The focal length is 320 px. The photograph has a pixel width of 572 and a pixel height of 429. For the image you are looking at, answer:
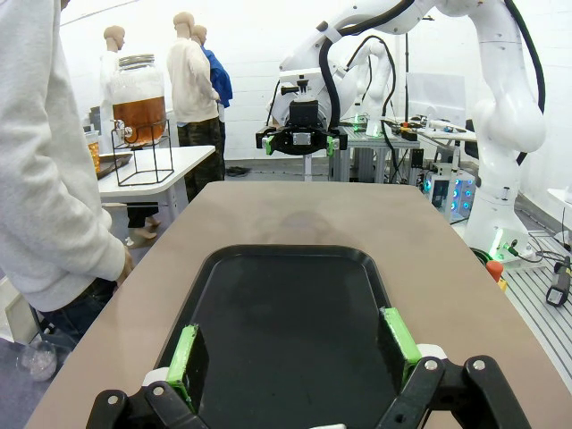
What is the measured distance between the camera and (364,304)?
418mm

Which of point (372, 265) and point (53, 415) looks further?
point (372, 265)

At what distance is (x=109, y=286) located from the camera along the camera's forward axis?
0.520 metres

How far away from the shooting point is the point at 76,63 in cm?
323.2

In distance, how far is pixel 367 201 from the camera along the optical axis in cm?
76.1

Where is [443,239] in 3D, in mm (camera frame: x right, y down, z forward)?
(296, 16, 589)

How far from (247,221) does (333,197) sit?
0.788 feet

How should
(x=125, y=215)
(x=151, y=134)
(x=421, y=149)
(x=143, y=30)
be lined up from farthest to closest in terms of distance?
(x=143, y=30), (x=125, y=215), (x=421, y=149), (x=151, y=134)

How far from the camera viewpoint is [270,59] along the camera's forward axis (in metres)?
3.733

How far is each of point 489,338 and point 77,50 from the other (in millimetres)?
4950

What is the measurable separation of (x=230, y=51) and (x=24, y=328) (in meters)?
3.817

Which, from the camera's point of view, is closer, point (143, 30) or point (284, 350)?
point (284, 350)

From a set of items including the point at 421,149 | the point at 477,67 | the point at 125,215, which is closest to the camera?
the point at 421,149

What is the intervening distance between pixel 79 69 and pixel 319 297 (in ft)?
15.335

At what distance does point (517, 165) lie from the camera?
64.9 cm

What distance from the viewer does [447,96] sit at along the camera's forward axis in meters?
2.116

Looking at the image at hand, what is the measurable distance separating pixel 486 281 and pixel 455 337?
6.38 inches

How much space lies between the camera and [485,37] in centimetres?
50.4

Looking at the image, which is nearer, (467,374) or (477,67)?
(467,374)

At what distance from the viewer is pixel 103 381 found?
0.285 meters

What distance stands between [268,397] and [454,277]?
0.351 meters

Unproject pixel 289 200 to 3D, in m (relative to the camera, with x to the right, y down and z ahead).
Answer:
(-0.010, -0.074, 0.757)

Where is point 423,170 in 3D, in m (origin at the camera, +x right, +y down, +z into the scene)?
(1.118, -0.530, 2.593)
